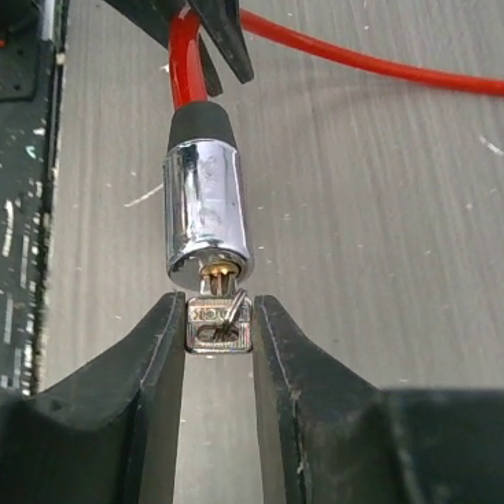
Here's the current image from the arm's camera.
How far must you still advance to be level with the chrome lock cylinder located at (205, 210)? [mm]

21 mm.

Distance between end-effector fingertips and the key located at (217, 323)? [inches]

0.3 in.

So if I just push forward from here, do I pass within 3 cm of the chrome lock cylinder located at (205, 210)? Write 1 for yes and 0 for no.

1

